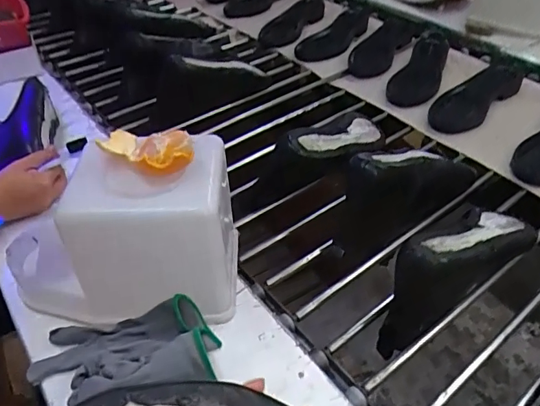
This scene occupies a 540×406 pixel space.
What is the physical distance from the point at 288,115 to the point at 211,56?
0.719 ft

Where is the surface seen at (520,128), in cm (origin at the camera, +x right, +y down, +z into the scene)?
(45.0, -13.3, 85.1)

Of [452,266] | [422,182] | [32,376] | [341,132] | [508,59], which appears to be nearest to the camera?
[32,376]

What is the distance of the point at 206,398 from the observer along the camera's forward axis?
0.736ft

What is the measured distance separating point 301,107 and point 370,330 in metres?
0.483

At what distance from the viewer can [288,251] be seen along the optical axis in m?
0.644

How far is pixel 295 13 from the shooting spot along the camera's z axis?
4.442ft

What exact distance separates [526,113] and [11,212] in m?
0.876

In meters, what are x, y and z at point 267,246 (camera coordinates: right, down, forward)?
(-0.004, 0.060, 0.653)

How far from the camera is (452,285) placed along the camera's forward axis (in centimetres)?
54.4

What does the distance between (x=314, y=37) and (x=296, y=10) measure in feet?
0.621

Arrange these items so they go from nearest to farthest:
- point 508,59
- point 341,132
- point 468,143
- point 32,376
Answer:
point 32,376 < point 341,132 < point 468,143 < point 508,59

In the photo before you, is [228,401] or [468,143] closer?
[228,401]

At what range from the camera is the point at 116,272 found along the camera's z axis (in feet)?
1.624

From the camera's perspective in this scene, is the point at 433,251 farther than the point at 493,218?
No

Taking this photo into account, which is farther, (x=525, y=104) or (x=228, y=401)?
(x=525, y=104)

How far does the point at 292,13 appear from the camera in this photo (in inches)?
53.43

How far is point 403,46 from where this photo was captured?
3.690 feet

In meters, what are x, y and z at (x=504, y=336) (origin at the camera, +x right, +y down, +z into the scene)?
(0.275, 0.156, 0.556)

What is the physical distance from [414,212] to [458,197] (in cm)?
10.1

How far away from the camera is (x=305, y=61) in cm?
116.6

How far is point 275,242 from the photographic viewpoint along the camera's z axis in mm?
661

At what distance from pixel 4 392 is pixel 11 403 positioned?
2.9 cm
